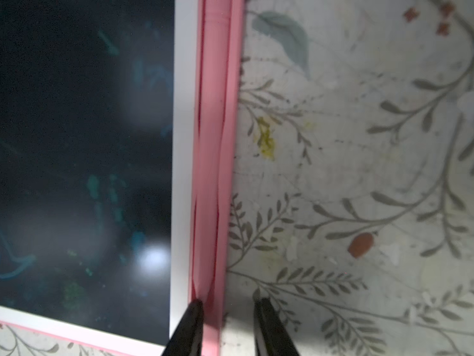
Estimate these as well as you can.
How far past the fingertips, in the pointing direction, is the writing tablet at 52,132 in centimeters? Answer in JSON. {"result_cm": 3.0}
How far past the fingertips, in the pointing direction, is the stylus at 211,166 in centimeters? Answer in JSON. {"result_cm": 1.7}
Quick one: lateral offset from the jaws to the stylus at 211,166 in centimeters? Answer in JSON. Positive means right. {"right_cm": -0.9}
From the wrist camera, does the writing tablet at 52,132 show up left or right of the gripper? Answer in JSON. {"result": "left"}
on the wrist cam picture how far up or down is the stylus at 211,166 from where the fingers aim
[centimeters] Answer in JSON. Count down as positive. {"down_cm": -5.7}
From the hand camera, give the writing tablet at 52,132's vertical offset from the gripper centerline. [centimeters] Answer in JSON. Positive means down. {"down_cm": -6.6}
